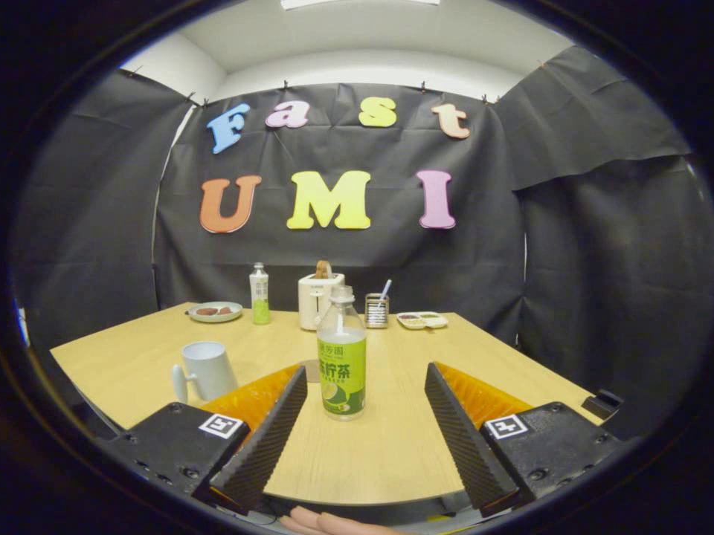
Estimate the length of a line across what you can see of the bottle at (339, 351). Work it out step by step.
Real span ≈ 5.8 cm
Opposite edges: (317, 351), (366, 351)
Apparent span = 366 - 317 = 49 px
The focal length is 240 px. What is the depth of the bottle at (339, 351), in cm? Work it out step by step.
Depth = focal length * real span / apparent span = 240 * 5.8 / 49 = 28.4 cm
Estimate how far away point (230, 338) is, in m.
0.534
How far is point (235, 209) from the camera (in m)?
0.896
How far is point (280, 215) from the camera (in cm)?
92.1
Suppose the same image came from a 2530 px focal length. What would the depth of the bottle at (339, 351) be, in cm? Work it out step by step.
Depth = focal length * real span / apparent span = 2530 * 5.8 / 49 = 299.5 cm
